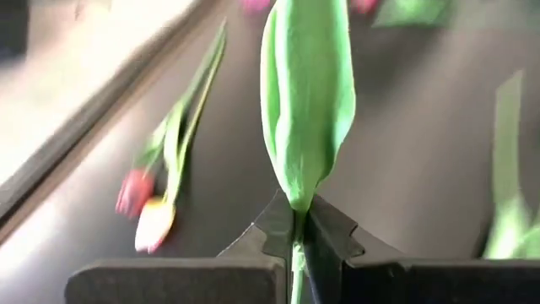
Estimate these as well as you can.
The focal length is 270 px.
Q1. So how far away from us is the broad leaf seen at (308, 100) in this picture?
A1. 84 mm

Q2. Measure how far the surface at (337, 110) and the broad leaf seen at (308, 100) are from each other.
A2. 10 mm

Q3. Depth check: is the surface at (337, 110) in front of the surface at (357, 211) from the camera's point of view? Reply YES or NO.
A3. YES

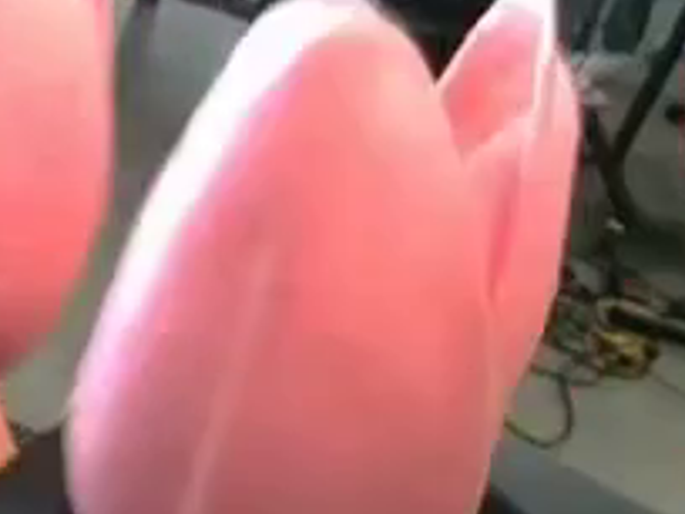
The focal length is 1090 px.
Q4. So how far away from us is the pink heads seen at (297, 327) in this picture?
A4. 68 mm

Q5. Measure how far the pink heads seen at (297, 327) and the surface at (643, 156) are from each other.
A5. 3278 mm

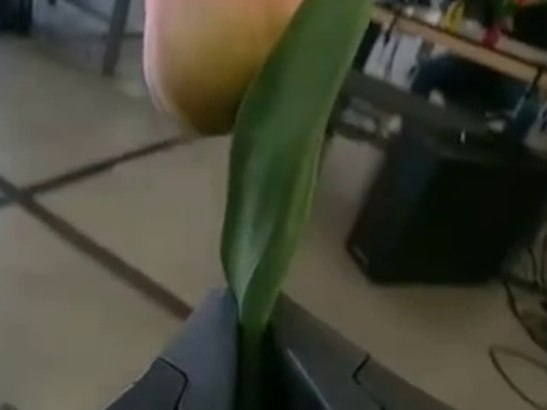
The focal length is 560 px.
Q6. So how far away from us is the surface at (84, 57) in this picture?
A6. 3141 mm

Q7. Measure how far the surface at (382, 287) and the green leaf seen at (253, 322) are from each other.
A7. 2108 mm

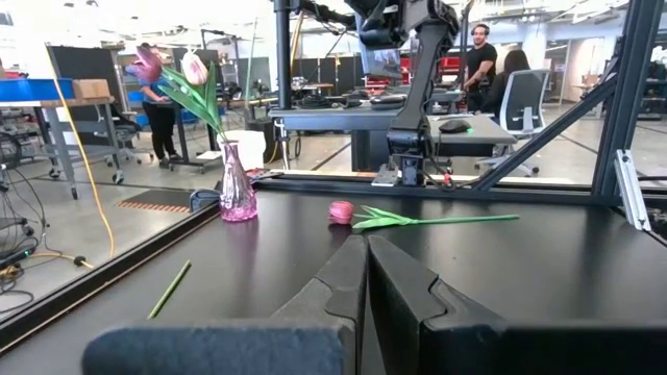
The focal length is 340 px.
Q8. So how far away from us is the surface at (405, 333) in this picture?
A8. 63 mm

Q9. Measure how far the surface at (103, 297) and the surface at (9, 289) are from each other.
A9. 2251 mm

